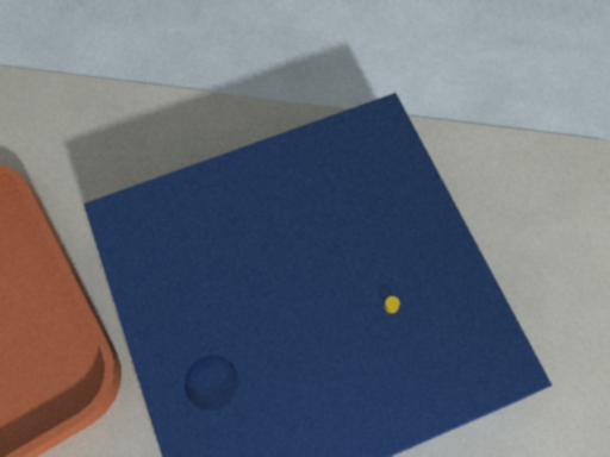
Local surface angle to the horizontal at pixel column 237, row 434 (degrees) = 0 deg
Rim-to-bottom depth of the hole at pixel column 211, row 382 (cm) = 1.0cm
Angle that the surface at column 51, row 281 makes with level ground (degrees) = 0 deg
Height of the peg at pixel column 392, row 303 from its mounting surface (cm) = 0.7cm
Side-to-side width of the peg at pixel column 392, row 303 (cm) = 0.8cm
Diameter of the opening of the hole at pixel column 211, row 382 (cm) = 3.0cm
